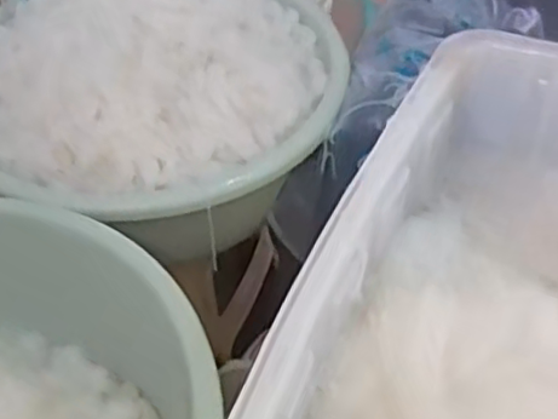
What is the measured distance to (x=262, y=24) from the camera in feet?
3.021

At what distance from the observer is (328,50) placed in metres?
0.882

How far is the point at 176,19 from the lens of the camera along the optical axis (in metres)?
0.889

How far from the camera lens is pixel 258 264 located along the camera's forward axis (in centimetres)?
108.9

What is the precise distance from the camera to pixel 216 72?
803 millimetres

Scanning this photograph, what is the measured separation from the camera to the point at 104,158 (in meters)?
0.731

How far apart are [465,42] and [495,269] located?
23.3cm

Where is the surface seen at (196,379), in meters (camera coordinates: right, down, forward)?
(-0.062, 0.126, 0.569)

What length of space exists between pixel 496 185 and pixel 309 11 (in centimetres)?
30.8

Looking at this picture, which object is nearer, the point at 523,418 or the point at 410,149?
the point at 523,418

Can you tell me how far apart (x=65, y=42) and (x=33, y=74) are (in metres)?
0.048

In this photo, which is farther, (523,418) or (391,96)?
(391,96)

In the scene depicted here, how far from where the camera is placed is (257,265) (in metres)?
1.088

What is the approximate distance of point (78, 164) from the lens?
28.84 inches

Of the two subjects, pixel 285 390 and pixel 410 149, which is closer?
pixel 285 390

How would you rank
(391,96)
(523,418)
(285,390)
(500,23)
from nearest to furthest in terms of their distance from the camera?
1. (285,390)
2. (523,418)
3. (391,96)
4. (500,23)

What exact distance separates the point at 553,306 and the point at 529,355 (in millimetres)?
66

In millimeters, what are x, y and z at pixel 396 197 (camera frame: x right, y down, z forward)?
(107, -11, 718)

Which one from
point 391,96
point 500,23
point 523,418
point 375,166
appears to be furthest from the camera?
point 500,23

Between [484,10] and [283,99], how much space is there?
263mm

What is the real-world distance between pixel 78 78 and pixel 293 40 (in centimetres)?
28.1

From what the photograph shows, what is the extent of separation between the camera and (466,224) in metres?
0.775

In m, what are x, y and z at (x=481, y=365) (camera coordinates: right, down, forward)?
(0.162, 0.125, 0.646)
